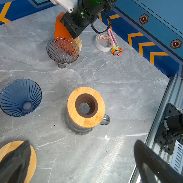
Is the target, the wooden collar near (x=86, y=105), left or right of where the fingers are? -> Right.
The wooden collar near (x=86, y=105) is how far from the camera? -> Around 296mm.
